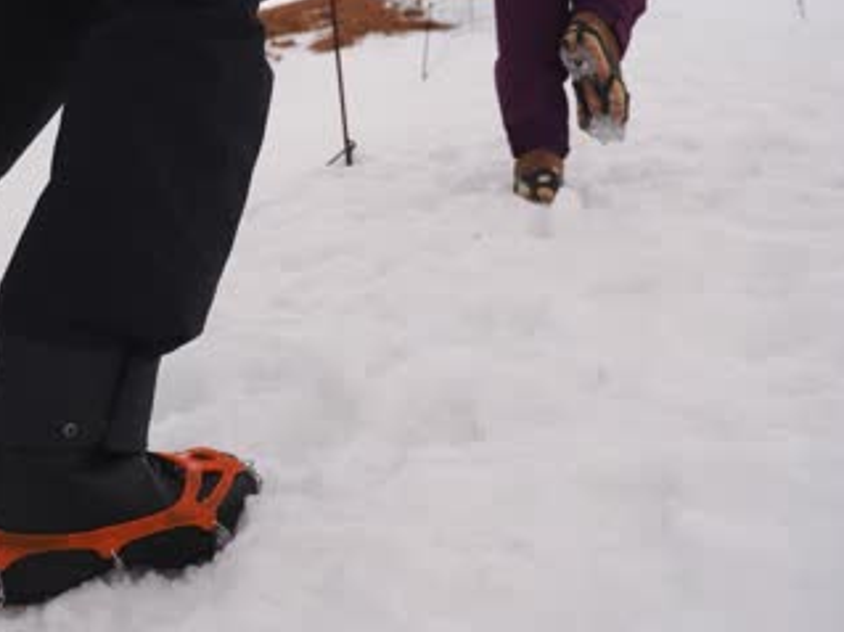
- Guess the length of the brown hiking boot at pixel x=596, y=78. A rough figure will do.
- At full length, the brown hiking boot at pixel x=596, y=78 measures close to 0.22 metres.
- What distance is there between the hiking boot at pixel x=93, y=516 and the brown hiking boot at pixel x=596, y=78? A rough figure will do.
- A straight line from the hiking boot at pixel x=93, y=516 to the brown hiking boot at pixel x=596, y=78 would be 1.16 metres long.
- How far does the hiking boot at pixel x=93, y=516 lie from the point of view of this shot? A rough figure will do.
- The hiking boot at pixel x=93, y=516 has a depth from the camera of 0.93 metres.
